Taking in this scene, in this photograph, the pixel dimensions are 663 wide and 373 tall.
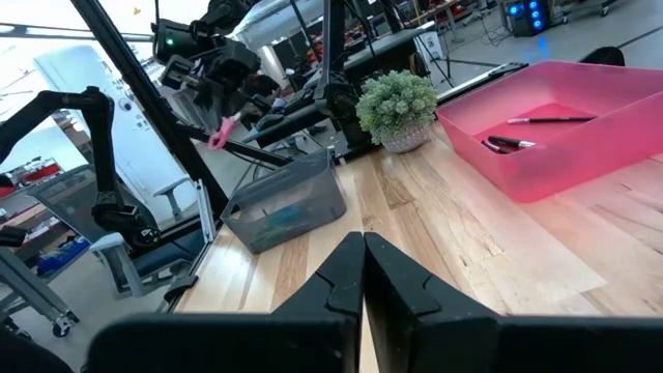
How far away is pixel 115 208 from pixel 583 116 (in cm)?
94.0

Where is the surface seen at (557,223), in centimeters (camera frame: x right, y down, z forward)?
(21.7, 3.3, 32.3)

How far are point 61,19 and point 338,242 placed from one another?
4.646 meters

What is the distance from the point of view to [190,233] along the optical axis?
33.07 inches

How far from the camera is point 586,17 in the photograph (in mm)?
4185

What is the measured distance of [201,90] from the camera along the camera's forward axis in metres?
0.546

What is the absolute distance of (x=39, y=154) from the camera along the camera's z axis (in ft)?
12.920

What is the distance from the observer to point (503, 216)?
367mm

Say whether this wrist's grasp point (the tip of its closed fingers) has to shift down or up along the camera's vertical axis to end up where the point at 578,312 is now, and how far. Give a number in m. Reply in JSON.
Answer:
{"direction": "down", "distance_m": 0.071}

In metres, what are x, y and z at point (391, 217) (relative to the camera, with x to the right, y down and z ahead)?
(0.081, 0.039, 0.470)

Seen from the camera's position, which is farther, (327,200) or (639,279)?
(327,200)

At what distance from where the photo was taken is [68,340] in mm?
2735

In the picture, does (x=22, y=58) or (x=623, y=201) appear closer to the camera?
(x=623, y=201)

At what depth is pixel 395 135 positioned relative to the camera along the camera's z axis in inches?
23.73

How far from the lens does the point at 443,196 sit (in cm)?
45.4

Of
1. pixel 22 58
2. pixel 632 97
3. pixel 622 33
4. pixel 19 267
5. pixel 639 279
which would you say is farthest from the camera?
pixel 22 58

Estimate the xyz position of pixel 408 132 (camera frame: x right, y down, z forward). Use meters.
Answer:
(0.135, -0.101, 0.600)

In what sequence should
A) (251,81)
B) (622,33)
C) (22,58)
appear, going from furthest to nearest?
(22,58)
(622,33)
(251,81)

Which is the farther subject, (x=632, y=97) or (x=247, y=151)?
(x=247, y=151)

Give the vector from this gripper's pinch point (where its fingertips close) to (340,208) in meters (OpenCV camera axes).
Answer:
(0.002, 0.013, 0.426)

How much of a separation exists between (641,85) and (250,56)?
0.526m

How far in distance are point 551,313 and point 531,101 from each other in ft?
1.373

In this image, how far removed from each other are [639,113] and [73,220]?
6.912 feet

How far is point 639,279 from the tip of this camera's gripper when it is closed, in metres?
0.255

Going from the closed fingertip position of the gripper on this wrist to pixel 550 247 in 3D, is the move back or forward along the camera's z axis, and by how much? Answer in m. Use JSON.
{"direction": "forward", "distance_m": 0.194}

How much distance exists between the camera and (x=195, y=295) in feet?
1.726

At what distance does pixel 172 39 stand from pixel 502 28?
613.0 cm
